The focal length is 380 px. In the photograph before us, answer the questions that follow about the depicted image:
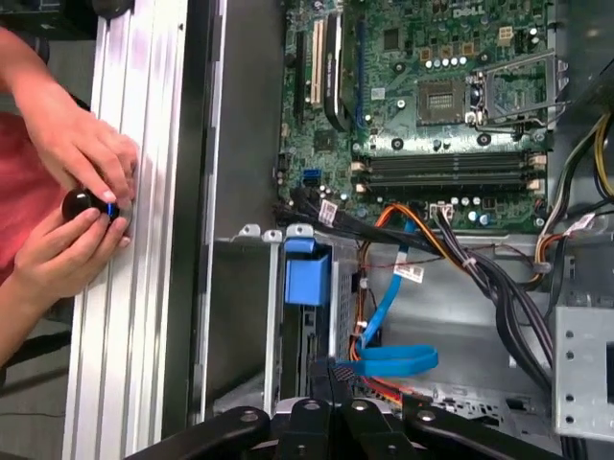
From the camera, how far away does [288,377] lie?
0.24 metres

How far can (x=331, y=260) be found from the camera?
0.807ft

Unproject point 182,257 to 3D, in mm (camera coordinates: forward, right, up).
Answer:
(246, -79, -14)

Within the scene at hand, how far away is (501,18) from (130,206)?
0.45m

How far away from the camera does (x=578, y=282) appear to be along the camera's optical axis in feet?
0.81

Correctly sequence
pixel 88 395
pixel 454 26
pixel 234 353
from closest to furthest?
pixel 234 353 → pixel 454 26 → pixel 88 395

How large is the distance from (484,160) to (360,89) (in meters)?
0.14

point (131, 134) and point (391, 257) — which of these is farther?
point (131, 134)

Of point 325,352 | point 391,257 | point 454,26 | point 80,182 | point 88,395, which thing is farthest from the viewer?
point 88,395

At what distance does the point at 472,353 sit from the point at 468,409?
0.05 metres

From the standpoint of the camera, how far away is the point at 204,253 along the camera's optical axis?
24.8 cm

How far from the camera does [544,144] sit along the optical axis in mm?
325

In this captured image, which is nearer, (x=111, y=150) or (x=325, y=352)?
(x=325, y=352)

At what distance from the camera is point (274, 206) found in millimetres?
379

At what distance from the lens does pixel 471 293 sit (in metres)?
0.35

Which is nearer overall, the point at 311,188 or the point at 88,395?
the point at 311,188

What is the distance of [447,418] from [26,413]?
67.59 inches

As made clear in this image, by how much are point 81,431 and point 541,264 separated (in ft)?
1.86

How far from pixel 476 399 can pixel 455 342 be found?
51 millimetres

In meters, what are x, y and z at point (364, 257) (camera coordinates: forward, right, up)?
(0.313, 0.048, -0.018)

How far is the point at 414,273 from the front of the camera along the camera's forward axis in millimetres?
312

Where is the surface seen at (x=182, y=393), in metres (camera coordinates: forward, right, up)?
(0.240, -0.078, -0.100)

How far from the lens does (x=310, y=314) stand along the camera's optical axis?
24.1 centimetres
